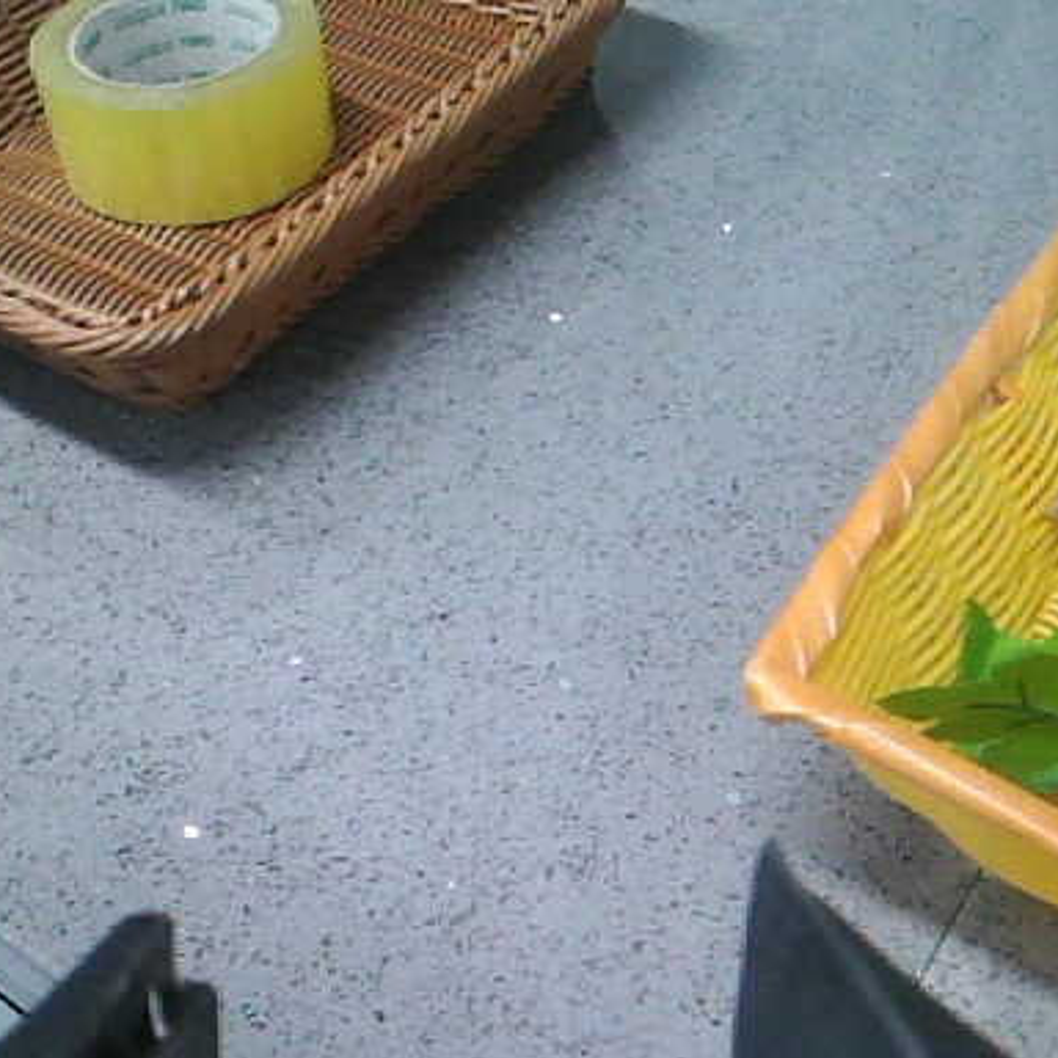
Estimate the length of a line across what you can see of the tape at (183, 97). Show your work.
Actual size ~ 10.7 cm
Edge pixels: (45, 112), (332, 112)
Size in pixels = 332 - 45 = 287 px
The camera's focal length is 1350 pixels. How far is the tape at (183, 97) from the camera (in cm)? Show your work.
Distance = focal length * actual size / size in pixels = 1350 * 10.7 / 287 = 50.3 cm
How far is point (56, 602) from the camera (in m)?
0.425
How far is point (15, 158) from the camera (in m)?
0.569
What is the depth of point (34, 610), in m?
0.424
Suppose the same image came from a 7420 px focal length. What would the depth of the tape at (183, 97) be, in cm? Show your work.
Distance = focal length * actual size / size in pixels = 7420 * 10.7 / 287 = 276.6 cm
